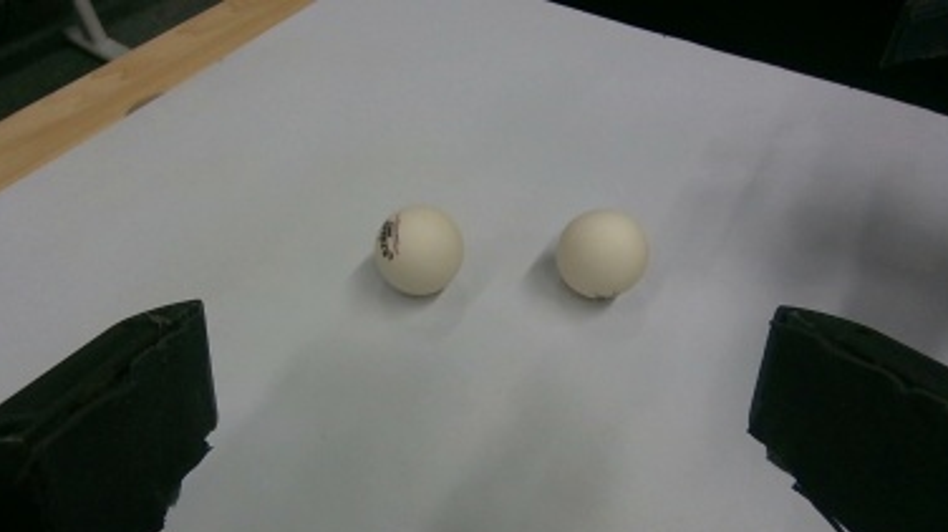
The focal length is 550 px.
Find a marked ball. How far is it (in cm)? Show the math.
Pixel: (419, 250)
Opposite edges: (374, 252), (462, 252)
Size in pixels = 462 - 374 = 88 px
Physical size ≈ 3.8 cm
Depth = focal length · physical size / size in pixels = 550 · 3.8 / 88 = 23.8 cm
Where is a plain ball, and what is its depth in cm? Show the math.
Pixel: (601, 255)
Opposite edges: (555, 254), (646, 254)
Size in pixels = 646 - 555 = 91 px
Physical size ≈ 3.8 cm
Depth = focal length · physical size / size in pixels = 550 · 3.8 / 91 = 23.0 cm
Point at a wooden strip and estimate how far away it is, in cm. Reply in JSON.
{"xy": [49, 124], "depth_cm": 37.0}
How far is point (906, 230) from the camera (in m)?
0.284
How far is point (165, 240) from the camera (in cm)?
27.8
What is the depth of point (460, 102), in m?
0.350
